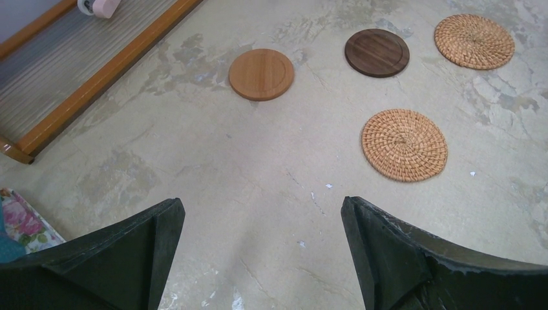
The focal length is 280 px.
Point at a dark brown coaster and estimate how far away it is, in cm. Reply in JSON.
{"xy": [375, 48], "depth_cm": 39.4}
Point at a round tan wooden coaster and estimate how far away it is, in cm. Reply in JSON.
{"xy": [261, 73], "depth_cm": 38.2}
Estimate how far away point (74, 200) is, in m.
0.317
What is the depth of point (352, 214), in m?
0.141
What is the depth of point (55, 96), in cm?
38.2
